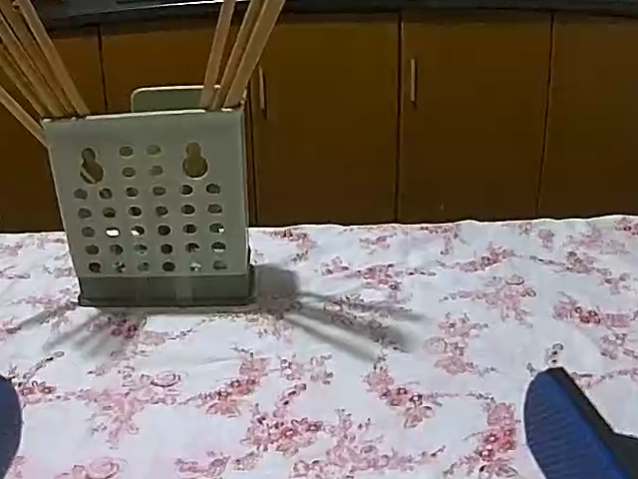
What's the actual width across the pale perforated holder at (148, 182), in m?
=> 0.128 m.
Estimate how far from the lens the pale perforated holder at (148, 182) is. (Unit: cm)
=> 39.3 cm.
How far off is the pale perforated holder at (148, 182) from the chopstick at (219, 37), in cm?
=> 11.0 cm.
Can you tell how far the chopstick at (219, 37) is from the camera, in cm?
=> 33.6 cm.
